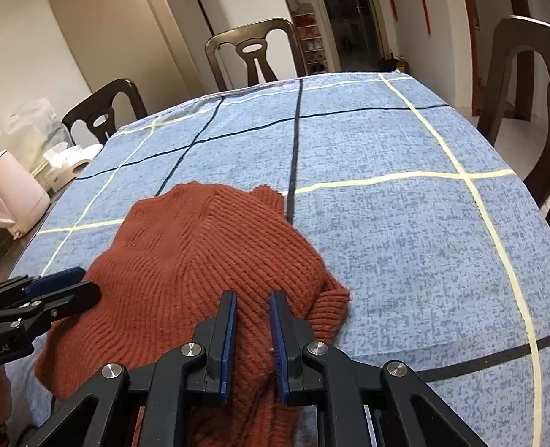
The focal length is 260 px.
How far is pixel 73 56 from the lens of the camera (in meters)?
0.839

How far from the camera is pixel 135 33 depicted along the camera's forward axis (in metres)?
0.813

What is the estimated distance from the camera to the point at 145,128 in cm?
51.4

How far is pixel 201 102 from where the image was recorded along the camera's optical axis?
1.629ft

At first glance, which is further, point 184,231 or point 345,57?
point 345,57

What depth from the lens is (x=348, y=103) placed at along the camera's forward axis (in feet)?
1.116

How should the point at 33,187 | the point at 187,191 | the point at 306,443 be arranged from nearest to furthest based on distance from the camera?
the point at 306,443, the point at 187,191, the point at 33,187

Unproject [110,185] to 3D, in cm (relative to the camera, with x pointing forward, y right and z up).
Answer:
(37.1, -27.4, 6.8)

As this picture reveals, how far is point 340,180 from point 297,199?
0.139 ft

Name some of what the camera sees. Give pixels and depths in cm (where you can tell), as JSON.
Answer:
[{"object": "garment", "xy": [186, 264], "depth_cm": 14.9}, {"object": "pale pink kettle", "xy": [6, 194]}, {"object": "plastic bag", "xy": [30, 128]}]

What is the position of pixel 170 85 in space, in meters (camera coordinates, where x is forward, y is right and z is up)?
(1.011, -0.463, 0.643)

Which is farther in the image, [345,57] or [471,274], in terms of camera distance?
[345,57]

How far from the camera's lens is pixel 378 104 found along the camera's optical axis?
0.318 m

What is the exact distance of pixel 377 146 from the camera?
24.2cm

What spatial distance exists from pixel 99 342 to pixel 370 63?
12.937 ft

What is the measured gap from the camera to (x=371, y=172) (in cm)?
21.8

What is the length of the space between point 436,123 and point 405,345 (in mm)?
262

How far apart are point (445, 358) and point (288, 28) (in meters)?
1.170
